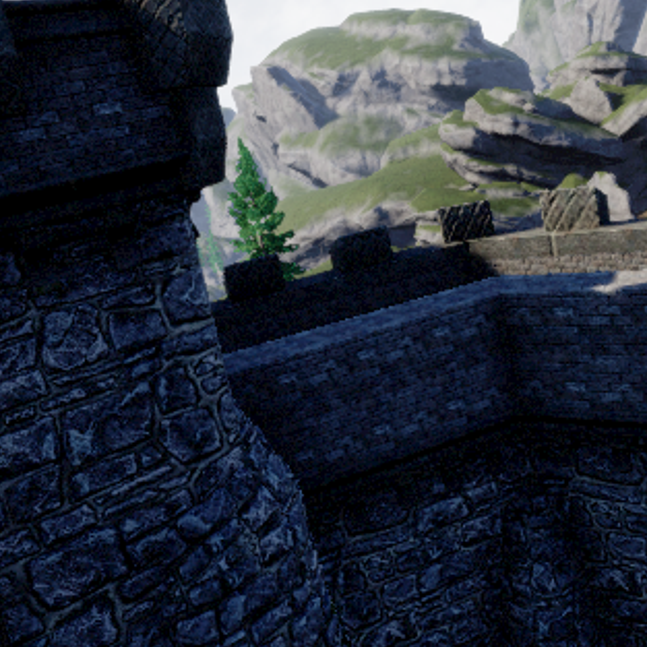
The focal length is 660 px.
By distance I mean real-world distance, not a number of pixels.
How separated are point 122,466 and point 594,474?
9.34 meters

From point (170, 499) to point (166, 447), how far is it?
726 millimetres

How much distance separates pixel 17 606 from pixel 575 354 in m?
9.59

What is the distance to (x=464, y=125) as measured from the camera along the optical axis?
67353mm

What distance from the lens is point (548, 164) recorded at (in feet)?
221

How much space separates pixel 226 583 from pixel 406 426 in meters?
4.49

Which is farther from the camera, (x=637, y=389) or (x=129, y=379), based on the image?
(x=637, y=389)

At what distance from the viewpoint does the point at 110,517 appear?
31.2 ft

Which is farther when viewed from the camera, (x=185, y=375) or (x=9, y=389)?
(x=185, y=375)

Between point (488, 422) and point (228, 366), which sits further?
point (488, 422)

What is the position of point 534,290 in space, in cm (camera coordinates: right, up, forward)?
(403, 70, 1254)

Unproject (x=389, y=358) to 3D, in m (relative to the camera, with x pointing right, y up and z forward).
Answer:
(1.26, -0.55, 12.72)

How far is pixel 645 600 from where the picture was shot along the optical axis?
47.5ft

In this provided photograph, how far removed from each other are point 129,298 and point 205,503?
312 centimetres

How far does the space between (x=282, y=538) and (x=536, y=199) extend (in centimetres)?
6191

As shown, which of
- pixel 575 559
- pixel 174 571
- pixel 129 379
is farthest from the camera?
pixel 575 559

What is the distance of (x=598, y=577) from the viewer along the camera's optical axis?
1484 centimetres

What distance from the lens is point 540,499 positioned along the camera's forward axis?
14.6 meters

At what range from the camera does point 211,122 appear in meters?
8.66

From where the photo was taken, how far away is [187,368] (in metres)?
9.57

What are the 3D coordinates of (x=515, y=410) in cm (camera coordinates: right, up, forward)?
(386, -161, 1364)

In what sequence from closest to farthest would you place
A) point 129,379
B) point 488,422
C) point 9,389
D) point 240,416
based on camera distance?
point 9,389 → point 129,379 → point 240,416 → point 488,422

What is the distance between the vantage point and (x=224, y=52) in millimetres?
8639
